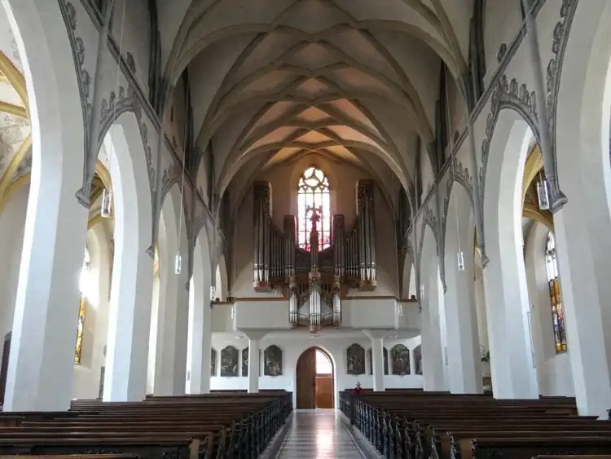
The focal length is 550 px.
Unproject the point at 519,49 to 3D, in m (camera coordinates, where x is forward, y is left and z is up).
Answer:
(9.70, -3.76, 3.16)

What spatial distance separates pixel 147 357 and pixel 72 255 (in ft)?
14.2

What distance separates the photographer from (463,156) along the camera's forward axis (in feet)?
44.8

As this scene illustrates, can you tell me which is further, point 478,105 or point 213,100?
point 213,100

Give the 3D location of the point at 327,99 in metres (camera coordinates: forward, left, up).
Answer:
(18.73, -0.76, 4.43)

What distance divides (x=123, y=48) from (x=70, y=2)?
2520mm

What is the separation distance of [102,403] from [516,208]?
29.8 feet

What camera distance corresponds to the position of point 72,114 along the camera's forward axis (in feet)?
27.6

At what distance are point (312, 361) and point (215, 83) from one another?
14.5 metres

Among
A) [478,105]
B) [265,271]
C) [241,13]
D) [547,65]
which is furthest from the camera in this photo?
[265,271]

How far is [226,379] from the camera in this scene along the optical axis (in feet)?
81.5

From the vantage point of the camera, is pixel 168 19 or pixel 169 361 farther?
pixel 169 361

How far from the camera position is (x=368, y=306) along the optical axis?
21203mm

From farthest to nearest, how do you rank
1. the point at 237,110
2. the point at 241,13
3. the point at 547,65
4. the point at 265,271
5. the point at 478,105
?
the point at 265,271, the point at 237,110, the point at 241,13, the point at 478,105, the point at 547,65

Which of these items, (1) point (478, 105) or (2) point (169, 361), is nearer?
(1) point (478, 105)

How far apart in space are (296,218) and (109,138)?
1491cm

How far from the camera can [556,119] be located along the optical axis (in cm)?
833

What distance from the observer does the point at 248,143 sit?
2027 centimetres

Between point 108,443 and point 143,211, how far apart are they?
9.07 m

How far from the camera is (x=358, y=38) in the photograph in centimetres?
1565

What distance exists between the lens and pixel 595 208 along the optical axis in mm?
8109

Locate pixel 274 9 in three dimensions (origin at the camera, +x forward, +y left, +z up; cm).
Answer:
(1446, 82, 576)

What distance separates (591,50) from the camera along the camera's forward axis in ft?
26.0
